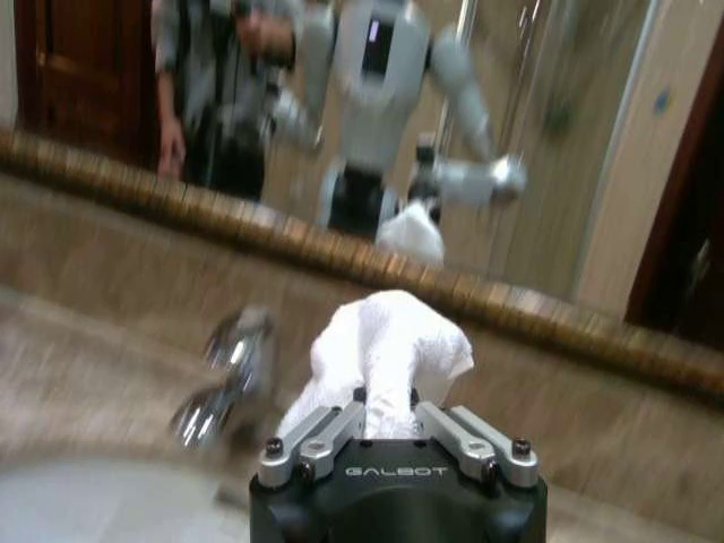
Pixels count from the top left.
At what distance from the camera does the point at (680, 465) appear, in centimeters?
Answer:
28.4 centimeters
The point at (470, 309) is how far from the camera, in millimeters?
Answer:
298 millimeters
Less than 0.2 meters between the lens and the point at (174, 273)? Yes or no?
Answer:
No
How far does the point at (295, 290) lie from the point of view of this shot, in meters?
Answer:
0.324 meters
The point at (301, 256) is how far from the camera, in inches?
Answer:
12.4 inches
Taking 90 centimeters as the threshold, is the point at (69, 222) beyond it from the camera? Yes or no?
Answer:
No
